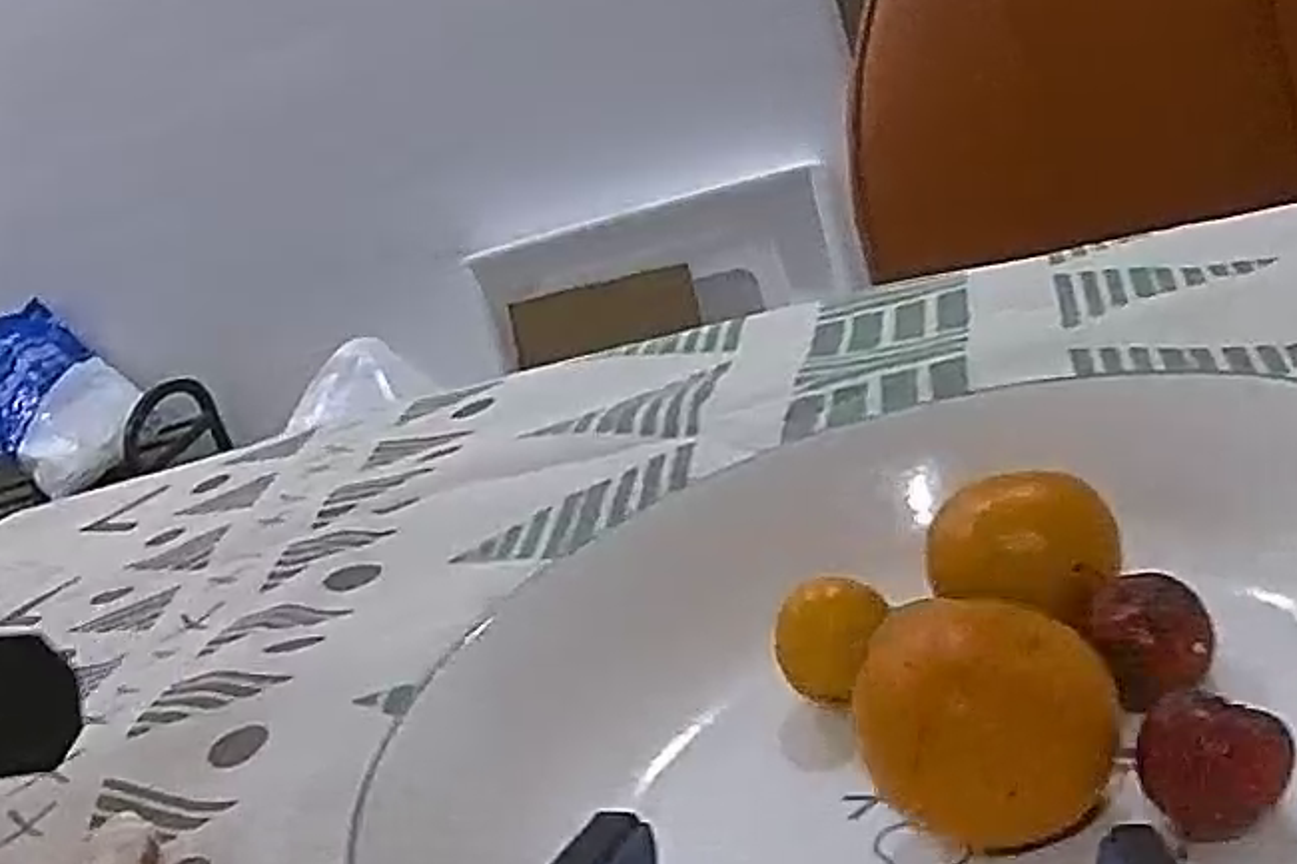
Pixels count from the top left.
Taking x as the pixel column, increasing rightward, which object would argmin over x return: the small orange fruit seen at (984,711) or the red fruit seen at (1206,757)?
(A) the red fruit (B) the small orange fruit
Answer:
B
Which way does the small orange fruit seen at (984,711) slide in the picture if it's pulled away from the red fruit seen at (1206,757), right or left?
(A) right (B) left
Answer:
B
